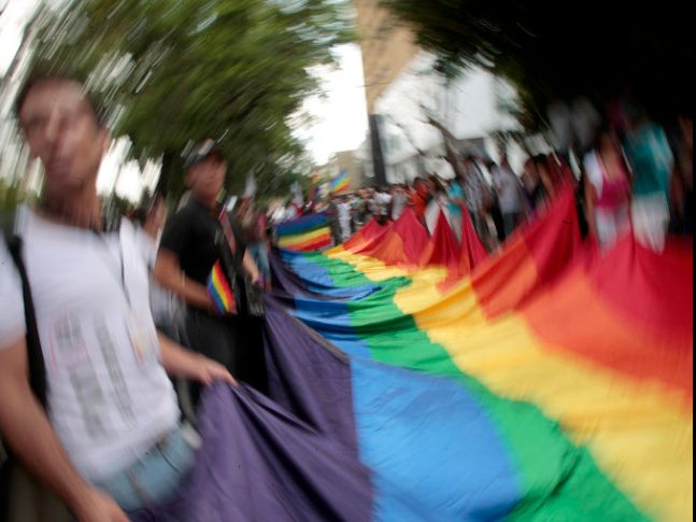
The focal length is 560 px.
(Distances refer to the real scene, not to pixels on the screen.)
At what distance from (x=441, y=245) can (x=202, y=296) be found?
18.4 feet

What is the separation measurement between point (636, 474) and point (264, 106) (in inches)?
371

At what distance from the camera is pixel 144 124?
5455mm

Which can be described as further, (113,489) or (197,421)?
(197,421)

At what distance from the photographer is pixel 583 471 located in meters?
2.08

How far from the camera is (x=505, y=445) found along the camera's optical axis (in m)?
2.33

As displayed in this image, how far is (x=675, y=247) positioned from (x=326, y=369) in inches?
76.3

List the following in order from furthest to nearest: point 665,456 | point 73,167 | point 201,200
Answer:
point 201,200 > point 665,456 > point 73,167

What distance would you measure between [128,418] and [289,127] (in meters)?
12.5

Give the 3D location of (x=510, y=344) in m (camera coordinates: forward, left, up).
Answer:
(3.52, -1.01, -0.52)

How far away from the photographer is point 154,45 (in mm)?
5280

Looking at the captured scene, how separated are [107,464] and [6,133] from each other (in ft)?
2.41

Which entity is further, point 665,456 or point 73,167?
point 665,456

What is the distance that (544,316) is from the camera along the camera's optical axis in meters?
3.60

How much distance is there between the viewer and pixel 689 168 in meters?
2.95

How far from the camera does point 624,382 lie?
101 inches

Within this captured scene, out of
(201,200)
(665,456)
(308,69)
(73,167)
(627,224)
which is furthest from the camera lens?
(308,69)

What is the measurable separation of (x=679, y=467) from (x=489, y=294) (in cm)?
252

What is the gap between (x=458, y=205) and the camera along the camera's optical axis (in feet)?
26.0

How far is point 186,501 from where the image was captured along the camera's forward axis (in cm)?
131

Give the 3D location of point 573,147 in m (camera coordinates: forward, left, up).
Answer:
(4.74, -1.90, 0.95)

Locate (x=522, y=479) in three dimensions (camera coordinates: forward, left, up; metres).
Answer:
(2.04, -0.63, -0.79)

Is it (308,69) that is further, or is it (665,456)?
(308,69)
